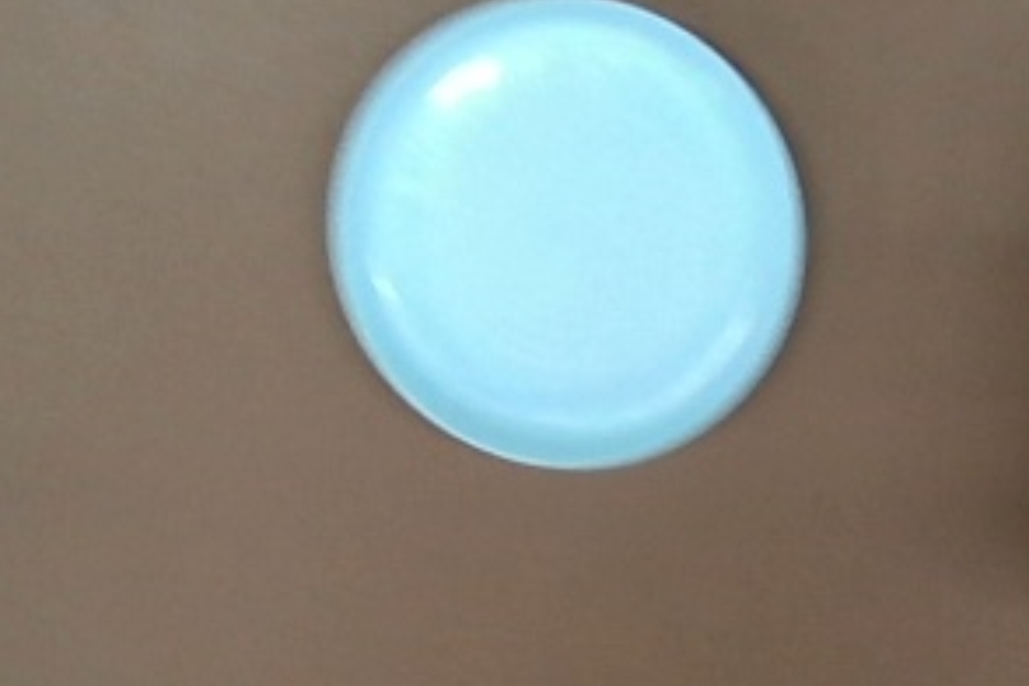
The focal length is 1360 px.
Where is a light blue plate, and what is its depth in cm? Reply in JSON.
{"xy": [565, 201], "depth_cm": 55.0}
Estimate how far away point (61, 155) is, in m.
0.546
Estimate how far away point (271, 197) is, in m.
0.553
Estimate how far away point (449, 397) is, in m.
0.571
